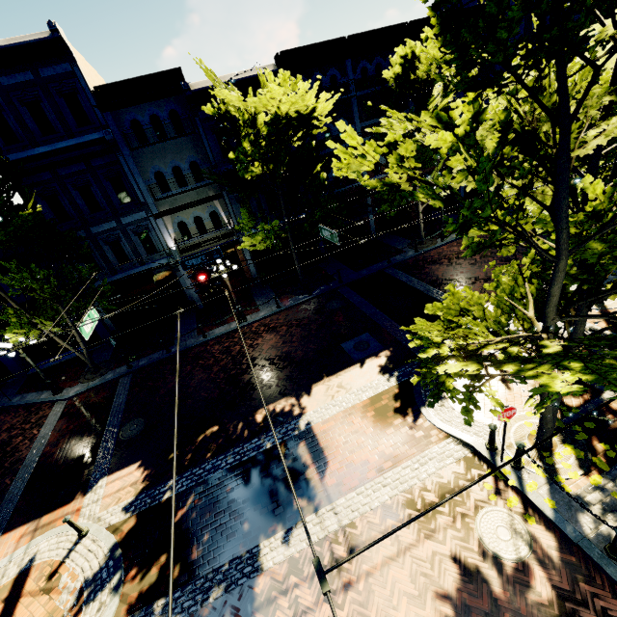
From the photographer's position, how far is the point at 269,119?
1205 cm

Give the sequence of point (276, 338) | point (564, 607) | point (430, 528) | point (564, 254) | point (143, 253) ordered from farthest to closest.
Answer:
point (143, 253) → point (276, 338) → point (430, 528) → point (564, 607) → point (564, 254)

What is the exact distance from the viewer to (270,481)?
8906 mm

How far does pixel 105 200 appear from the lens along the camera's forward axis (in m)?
16.6

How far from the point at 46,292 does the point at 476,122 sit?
56.4 ft

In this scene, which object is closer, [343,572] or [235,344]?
[343,572]

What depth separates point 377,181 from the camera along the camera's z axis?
4586 mm

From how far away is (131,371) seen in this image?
15.7 metres

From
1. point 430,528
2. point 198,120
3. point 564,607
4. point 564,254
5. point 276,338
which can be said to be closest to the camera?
point 564,254

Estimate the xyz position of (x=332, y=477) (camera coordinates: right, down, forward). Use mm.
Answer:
(655, 4692, 8555)

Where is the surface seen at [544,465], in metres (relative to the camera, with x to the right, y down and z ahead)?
(5.64, 3.75, 7.38)

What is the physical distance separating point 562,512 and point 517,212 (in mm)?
6846

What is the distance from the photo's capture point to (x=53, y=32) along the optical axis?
13.0 meters

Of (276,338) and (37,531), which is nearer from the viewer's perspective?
(37,531)

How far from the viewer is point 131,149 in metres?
15.0

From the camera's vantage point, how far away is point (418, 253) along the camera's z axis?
19094 mm

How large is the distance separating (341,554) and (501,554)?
3.32 m

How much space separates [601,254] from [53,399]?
20.7m

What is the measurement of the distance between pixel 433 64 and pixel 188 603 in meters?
21.1

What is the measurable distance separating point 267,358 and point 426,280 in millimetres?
9275

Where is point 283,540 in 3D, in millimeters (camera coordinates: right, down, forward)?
(-600, 5654, 7523)

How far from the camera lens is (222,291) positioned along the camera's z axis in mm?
20609

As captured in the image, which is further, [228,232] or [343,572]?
[228,232]
